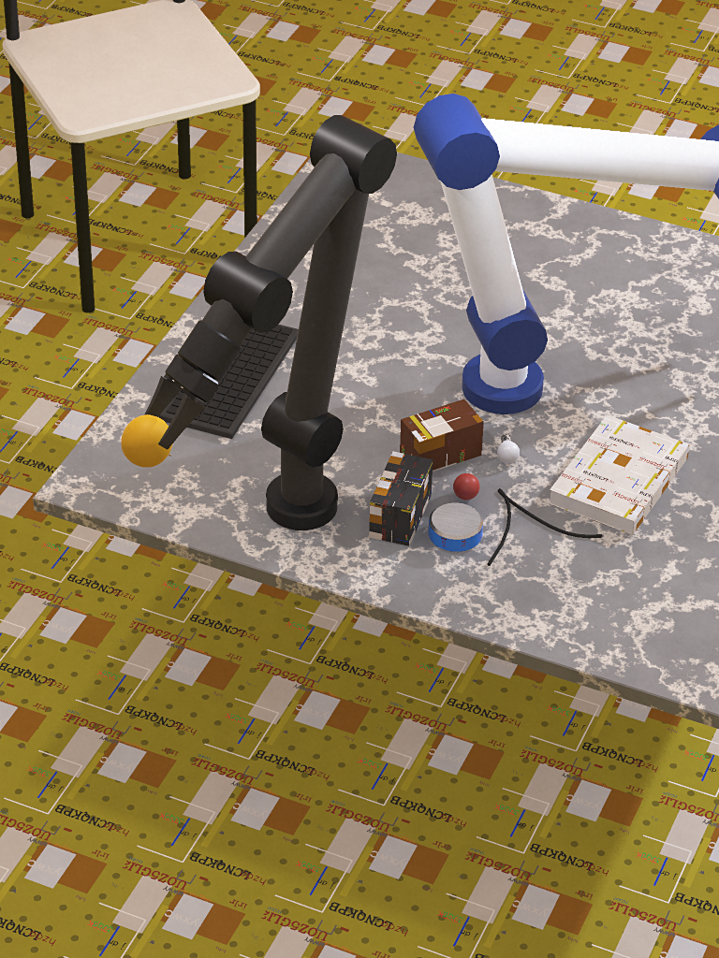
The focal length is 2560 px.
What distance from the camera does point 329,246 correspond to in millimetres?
3770

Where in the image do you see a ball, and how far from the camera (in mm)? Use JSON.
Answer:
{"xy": [466, 486], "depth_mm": 4065}

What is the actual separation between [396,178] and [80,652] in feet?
3.467

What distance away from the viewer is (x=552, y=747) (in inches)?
178.73

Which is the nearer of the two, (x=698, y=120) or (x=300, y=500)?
(x=300, y=500)

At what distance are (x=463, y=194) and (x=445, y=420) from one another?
384 mm

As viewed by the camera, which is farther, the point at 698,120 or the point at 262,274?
the point at 698,120

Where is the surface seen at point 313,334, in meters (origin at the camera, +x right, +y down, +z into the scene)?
(-0.070, -0.217, 3.845)

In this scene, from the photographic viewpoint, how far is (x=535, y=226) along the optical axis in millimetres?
4662

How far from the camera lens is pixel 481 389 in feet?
13.946

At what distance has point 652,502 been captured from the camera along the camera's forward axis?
4.081 metres

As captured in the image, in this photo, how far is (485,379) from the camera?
4.260m

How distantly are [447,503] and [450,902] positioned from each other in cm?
70.9

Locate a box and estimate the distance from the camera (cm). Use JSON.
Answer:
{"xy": [443, 434], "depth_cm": 410.3}

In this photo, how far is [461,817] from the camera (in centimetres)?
441.4

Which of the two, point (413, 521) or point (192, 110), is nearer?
point (413, 521)

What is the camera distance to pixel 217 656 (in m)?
4.697

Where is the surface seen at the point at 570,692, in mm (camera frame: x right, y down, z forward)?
(383, 388, 4643)

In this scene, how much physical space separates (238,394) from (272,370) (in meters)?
0.088
